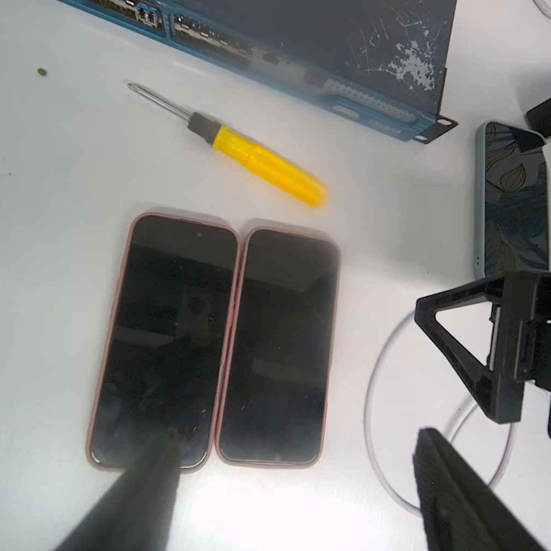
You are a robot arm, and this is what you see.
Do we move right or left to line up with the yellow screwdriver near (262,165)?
Left
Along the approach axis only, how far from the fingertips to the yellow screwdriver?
19.9 cm
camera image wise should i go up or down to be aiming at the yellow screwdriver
Up
